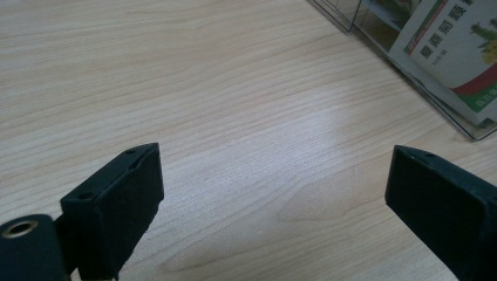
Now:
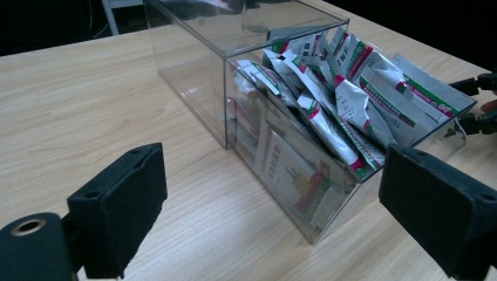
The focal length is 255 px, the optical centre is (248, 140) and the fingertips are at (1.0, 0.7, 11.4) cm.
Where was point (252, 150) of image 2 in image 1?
[396, 25]
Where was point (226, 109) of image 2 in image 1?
out of view
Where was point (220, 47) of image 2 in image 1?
out of view
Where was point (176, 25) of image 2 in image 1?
out of view
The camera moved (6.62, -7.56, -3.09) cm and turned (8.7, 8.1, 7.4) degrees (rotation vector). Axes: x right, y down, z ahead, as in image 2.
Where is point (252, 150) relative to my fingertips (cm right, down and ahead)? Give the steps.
In image 1: (396, 25)
Lens distortion: small
With the camera's turn undone = (396, 25) rotated by (-8.7, -8.1, -7.4) degrees = (333, 61)
Parallax in y = 61 − 150 = -89 px
Pixels from centre = 61 − 140 = -79 px
Depth = (focal length × move down − pixels from centre × move ahead) / parallax = (255 × (-7.56) − (-79) × (-3.09)) / (-89) = (-1927.8 − 244.11) / (-89) = -2171.91 / (-89) = 24.4 cm
Right of the camera = (x − centre x) × depth / focal length = (252 − 248) × 24.4 / 255 = 0.4 cm
Down from the camera = (y − centre y) × depth / focal length = (150 − 140) × 24.4 / 255 = 1.0 cm
Offset = (right, down, depth) − fingertips = (0.4, 1.0, 24.4) − (1.0, 0.7, 11.4) = (-0.6, 0.3, 13.0) cm
Between the fingers? no
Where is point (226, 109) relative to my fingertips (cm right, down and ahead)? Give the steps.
In image 1: out of view, so can't triangulate
Depth ≈ 23.3 cm
Right of the camera = (x − centre x) × depth / focal length = (226 − 248) × 23.3 / 255 = -2.0 cm
Down from the camera = (y − centre y) × depth / focal length = (109 − 140) × 23.3 / 255 = -2.8 cm
Offset = (right, down, depth) − fingertips = (-2.0, -2.8, 23.3) − (1.0, 0.7, 11.4) = (-3.0, -3.5, 11.9) cm
Between the fingers? no
